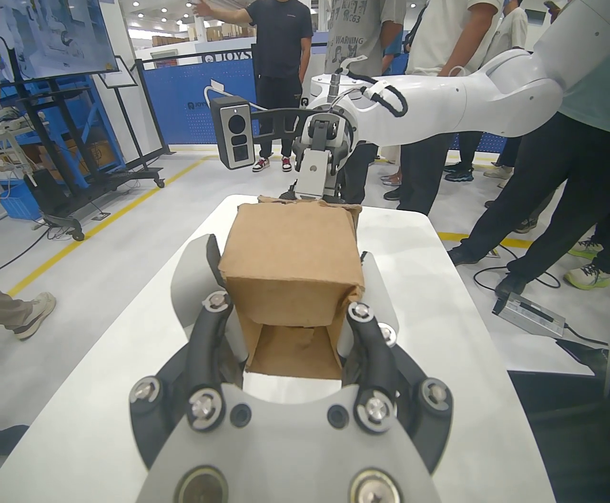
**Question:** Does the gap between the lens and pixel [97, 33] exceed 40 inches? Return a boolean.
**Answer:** True

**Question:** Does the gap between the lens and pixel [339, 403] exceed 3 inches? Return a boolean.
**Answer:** False

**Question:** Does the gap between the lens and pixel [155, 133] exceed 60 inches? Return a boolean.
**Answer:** True

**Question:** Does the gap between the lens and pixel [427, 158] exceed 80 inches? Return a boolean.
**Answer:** False

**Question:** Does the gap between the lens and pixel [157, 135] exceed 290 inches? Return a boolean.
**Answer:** False

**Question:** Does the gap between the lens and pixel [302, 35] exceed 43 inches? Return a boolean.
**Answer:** True

